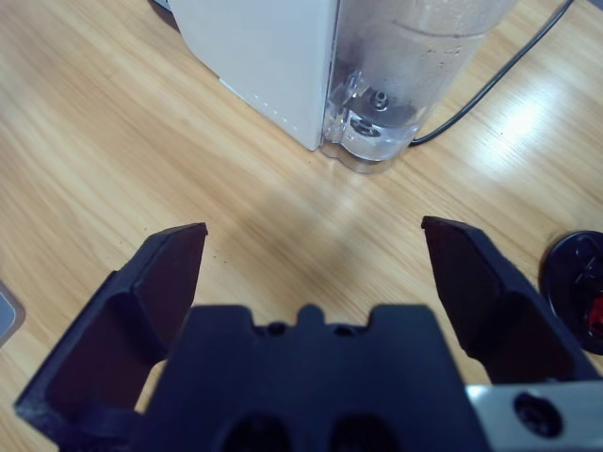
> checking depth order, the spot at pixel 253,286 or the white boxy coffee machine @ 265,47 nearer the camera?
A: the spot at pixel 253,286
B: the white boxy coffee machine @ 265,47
B
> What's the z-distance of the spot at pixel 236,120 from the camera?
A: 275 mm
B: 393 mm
A
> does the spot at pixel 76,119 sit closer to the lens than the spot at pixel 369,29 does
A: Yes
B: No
B
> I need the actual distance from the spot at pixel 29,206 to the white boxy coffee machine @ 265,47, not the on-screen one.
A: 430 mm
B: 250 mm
B
